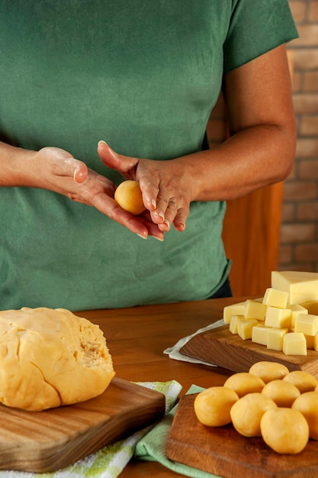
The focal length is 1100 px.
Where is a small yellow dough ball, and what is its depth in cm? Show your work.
Location: (284, 430)
Edges: (263, 415), (305, 445)
Apparent size = √((305 - 263)² + (445 - 415)²) = 52 px
Actual size ≈ 4.4 cm
Depth = focal length · actual size / apparent size = 1100 · 4.4 / 52 = 93.1 cm
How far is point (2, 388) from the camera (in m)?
1.00
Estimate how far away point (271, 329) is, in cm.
116.5
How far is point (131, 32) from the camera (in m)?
1.37
